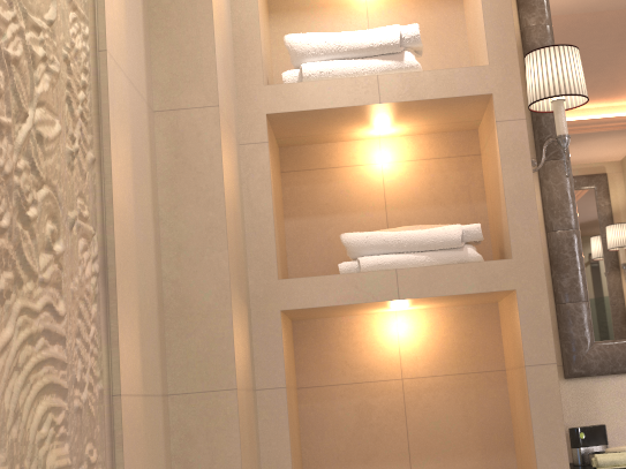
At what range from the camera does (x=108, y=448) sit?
180 cm

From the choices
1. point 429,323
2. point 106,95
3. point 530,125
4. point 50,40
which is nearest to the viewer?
point 50,40

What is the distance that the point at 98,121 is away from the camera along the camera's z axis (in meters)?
1.89

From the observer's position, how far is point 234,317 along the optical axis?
2298 millimetres

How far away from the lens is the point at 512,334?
2744 millimetres

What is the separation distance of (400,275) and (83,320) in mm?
1090

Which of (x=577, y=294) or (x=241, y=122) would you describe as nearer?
(x=241, y=122)

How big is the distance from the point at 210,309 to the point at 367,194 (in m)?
0.91

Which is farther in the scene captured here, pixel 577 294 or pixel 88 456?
pixel 577 294

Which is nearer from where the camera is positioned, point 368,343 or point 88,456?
point 88,456

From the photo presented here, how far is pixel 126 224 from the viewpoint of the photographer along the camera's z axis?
6.48 ft

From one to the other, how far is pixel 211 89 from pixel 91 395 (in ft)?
2.84

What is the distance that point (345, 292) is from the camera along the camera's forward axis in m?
2.63

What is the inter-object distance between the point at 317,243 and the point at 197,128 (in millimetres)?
797

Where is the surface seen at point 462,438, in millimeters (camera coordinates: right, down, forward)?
(427, 579, 2921)

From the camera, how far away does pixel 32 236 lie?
59.1 inches

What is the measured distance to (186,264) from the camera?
90.0 inches

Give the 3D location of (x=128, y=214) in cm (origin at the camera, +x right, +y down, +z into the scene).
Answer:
(-36, -4, 200)

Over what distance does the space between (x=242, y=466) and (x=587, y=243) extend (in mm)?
1392

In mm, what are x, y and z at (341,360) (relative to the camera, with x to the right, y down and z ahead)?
(84, 363, 2975)

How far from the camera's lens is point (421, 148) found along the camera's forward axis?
306 cm

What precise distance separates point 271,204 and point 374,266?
31cm

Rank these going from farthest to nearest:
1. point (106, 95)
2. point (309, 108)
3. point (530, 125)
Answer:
point (530, 125) > point (309, 108) > point (106, 95)
